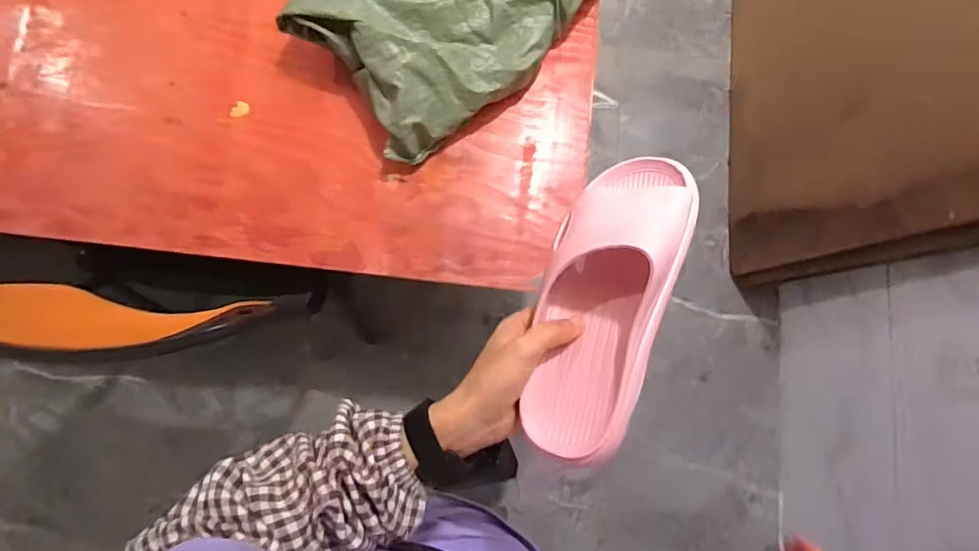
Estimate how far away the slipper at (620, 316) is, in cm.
40.0
